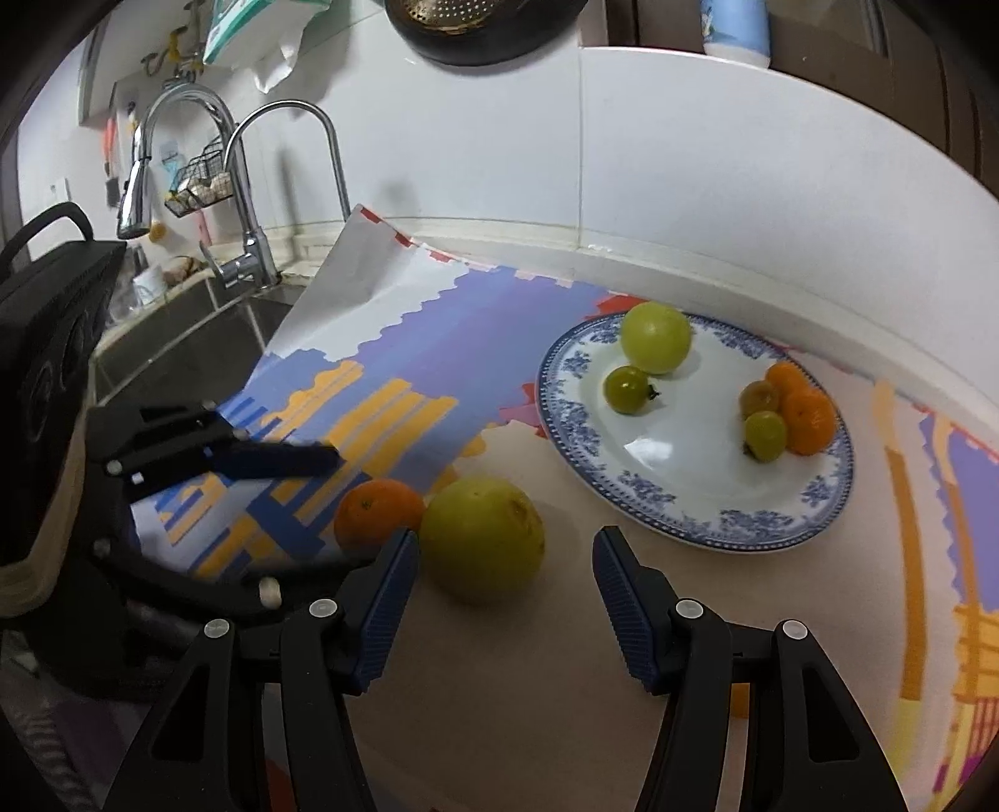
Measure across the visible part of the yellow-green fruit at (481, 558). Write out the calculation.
True size ≈ 4.7 cm
Opposite edges: (481, 476), (481, 603)
Apparent size = 603 − 476 = 127 px
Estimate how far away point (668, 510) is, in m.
0.162
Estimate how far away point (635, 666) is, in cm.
7.1
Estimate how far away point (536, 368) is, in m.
0.262
